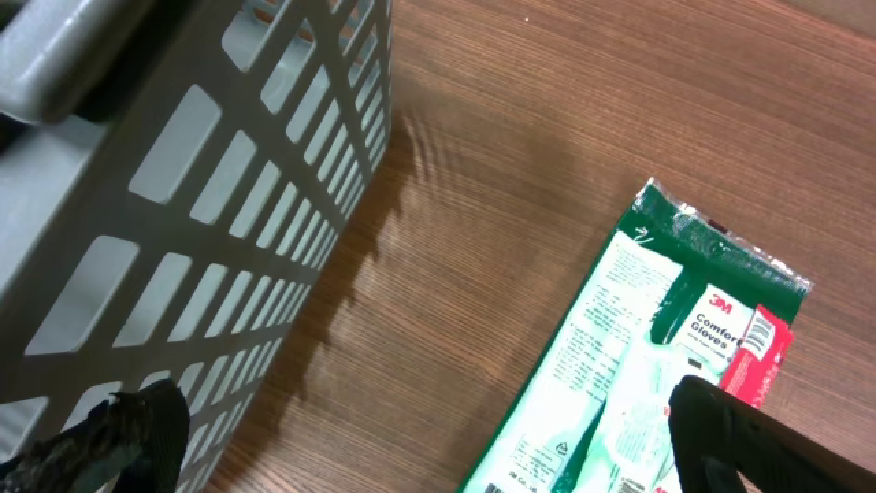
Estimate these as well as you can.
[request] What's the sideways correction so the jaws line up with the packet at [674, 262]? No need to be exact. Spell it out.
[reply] seventeen centimetres to the right
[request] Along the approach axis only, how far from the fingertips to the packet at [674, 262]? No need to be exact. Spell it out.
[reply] twenty-one centimetres
